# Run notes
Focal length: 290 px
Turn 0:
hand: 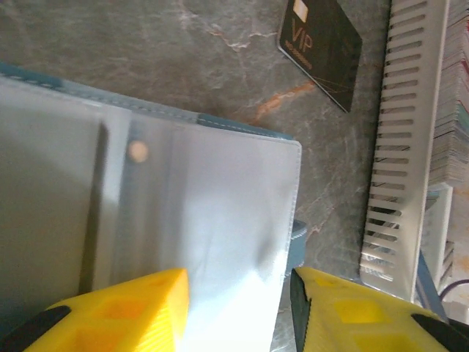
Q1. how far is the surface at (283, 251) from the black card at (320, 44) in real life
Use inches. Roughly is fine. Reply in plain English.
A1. The Euclidean distance from the black card at (320, 44) to the surface at (283, 251) measures 5 inches.

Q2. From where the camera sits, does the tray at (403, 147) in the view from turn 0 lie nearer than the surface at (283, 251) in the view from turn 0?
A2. no

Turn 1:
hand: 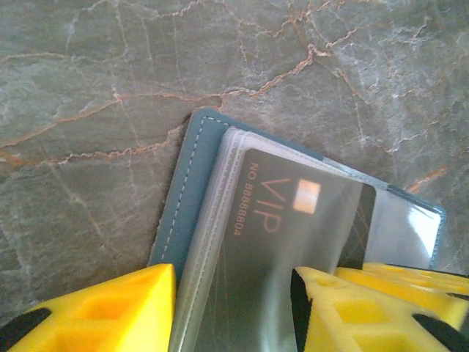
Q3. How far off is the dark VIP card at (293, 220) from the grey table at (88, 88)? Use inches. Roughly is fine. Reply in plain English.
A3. Measured in 3D, the distance from the grey table at (88, 88) to the dark VIP card at (293, 220) is 3 inches.

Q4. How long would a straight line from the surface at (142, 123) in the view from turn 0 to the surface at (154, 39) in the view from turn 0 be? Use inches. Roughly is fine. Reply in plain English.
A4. The straight-line distance between the surface at (142, 123) in the view from turn 0 and the surface at (154, 39) in the view from turn 0 is 1 inch.

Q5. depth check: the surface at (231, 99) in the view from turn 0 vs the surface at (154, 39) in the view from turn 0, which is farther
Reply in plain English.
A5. Comparing the surface at (231, 99) in the view from turn 0 with the surface at (154, 39) in the view from turn 0, the object at greater depth is the surface at (231, 99) in the view from turn 0.

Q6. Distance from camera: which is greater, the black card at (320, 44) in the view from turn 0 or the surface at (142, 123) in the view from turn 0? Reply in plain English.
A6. As for the black card at (320, 44) in the view from turn 0 and the surface at (142, 123) in the view from turn 0, the farther away is the black card at (320, 44) in the view from turn 0.

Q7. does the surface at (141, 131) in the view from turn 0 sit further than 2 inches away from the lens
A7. yes

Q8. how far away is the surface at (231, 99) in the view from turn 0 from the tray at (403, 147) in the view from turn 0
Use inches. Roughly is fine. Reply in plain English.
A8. The real-world distance between the tray at (403, 147) in the view from turn 0 and the surface at (231, 99) in the view from turn 0 is approximately 6 inches.

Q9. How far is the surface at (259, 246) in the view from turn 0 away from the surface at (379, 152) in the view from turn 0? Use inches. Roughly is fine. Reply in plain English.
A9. The surface at (379, 152) in the view from turn 0 lies at a distance from the surface at (259, 246) in the view from turn 0 of about 6 inches.

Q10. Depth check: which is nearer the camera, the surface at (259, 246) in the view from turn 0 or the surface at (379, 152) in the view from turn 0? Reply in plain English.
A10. Comparing the surface at (259, 246) in the view from turn 0 and the surface at (379, 152) in the view from turn 0, the smaller distance from the camera belongs to the surface at (259, 246) in the view from turn 0.

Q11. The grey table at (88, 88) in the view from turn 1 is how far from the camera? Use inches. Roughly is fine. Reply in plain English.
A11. Looking through the camera, the grey table at (88, 88) in the view from turn 1 is about 3 inches away.

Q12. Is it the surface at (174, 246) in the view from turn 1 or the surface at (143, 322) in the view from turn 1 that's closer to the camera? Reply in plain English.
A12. In the depth comparison of the surface at (174, 246) in the view from turn 1 and the surface at (143, 322) in the view from turn 1, the closer one is the surface at (143, 322) in the view from turn 1.

